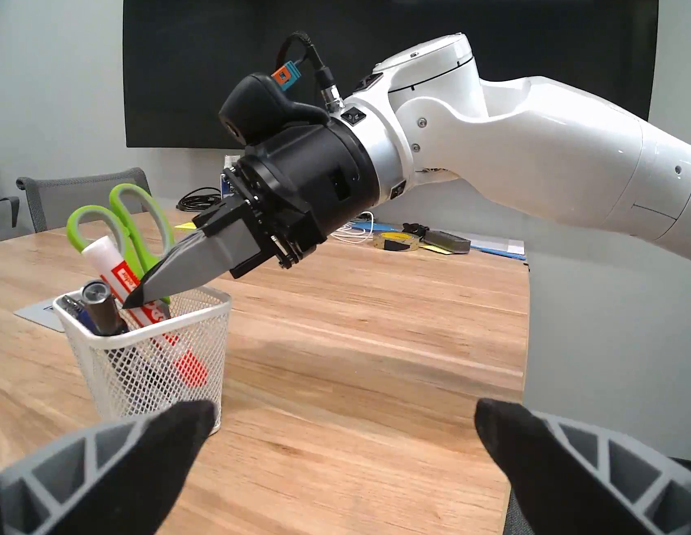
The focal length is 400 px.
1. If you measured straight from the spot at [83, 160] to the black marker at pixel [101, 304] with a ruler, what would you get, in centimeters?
192.4 cm
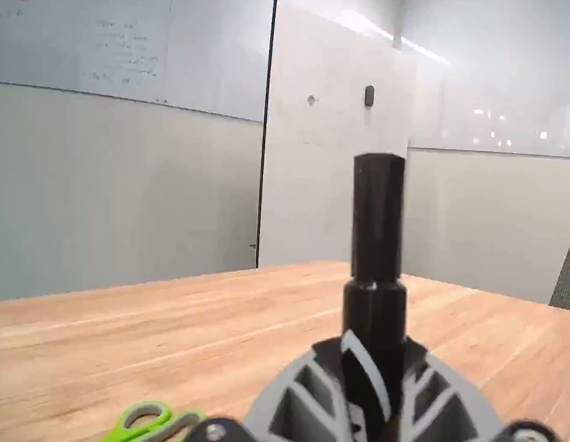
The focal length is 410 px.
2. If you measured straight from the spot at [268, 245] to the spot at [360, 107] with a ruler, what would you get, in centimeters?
104.0 cm
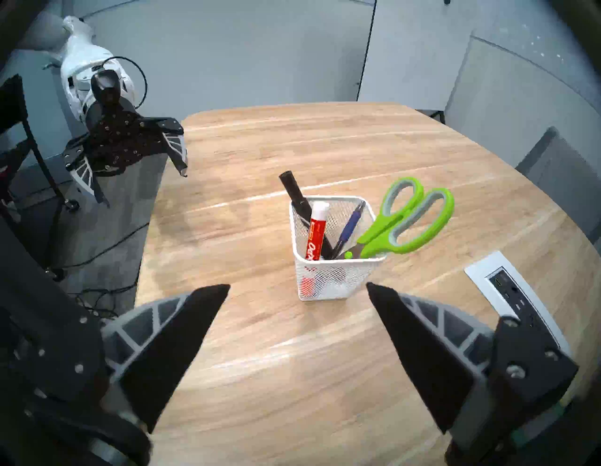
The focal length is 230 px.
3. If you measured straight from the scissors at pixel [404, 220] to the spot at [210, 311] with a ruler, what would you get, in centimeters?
18.1 cm
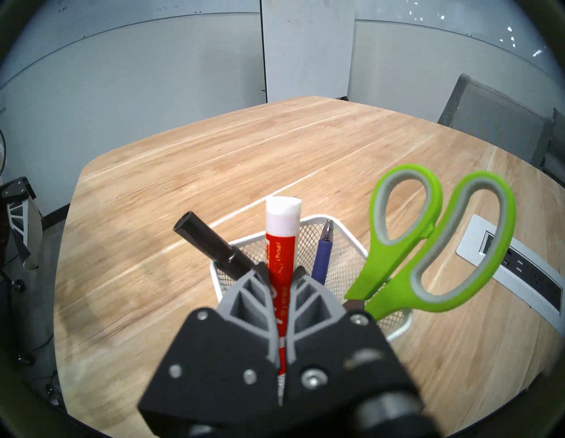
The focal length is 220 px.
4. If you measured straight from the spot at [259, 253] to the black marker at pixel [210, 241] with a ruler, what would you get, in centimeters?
4.7 cm
